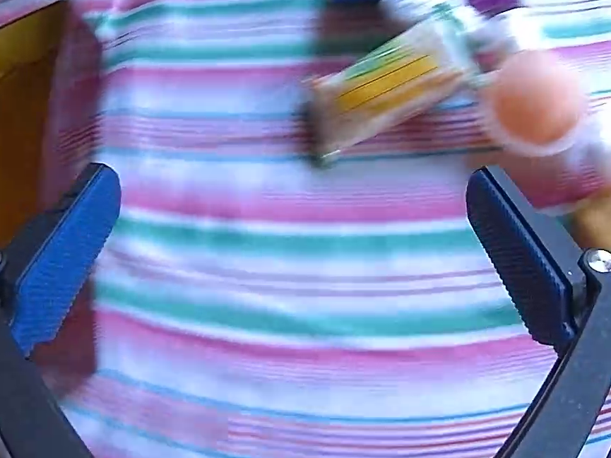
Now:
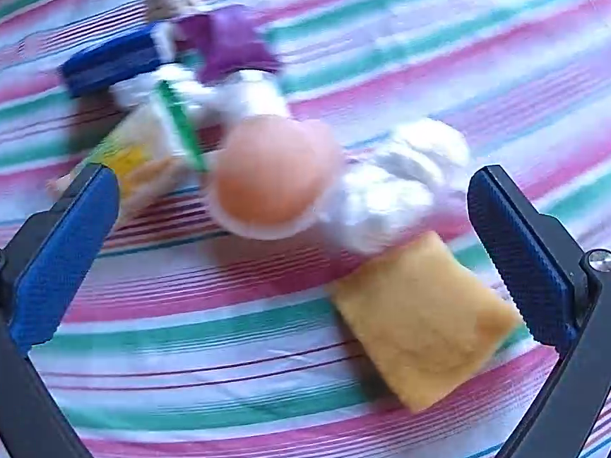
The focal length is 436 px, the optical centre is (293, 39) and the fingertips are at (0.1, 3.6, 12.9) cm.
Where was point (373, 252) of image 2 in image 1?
out of view
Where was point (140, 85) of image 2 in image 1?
[413, 3]
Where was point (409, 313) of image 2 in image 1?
out of view
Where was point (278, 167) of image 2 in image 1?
[552, 96]
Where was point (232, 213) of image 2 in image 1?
[510, 129]
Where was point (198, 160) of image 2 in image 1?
[475, 78]
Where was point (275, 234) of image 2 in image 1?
[543, 151]
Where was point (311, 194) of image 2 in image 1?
[572, 123]
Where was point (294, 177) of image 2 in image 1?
[562, 106]
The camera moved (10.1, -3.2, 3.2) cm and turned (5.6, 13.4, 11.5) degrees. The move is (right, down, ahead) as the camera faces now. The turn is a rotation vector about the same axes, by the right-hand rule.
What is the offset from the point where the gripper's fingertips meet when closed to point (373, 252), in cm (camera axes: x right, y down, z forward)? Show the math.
In image 1: out of view, so can't triangulate
Depth by eye ≈ 16.9 cm
Right of the camera ≈ 3.5 cm
Down from the camera ≈ 9.1 cm
Offset = (right, down, depth) - fingertips = (3.5, 9.1, 16.9) - (0.1, 3.6, 12.9) = (3.4, 5.5, 4.0) cm
Between the fingers? no
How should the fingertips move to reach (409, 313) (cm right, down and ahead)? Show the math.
In image 1: out of view, so can't triangulate
Depth by eye ≈ 14.2 cm
Right of the camera ≈ 4.6 cm
Down from the camera ≈ 10.7 cm
Offset = (right, down, depth) - fingertips = (4.6, 10.7, 14.2) - (0.1, 3.6, 12.9) = (4.5, 7.1, 1.3) cm
Between the fingers? no
